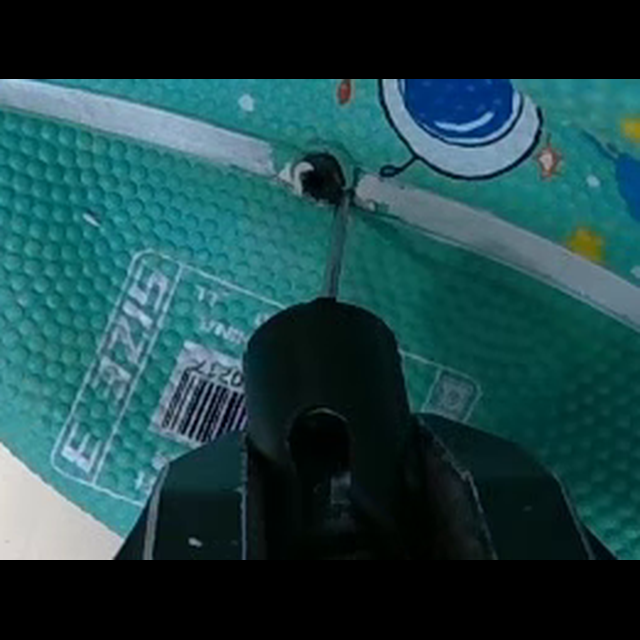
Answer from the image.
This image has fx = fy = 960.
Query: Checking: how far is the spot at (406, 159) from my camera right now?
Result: 11.7 cm
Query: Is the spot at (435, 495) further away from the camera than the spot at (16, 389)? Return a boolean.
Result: false
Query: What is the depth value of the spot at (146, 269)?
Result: 12.8 cm
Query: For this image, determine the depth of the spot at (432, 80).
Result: 11.1 cm
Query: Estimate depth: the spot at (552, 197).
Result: 10.9 cm
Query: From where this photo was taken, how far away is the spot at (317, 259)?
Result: 12.4 cm
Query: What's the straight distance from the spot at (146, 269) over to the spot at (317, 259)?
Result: 2.3 cm
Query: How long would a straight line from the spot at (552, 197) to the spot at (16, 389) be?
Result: 7.3 cm
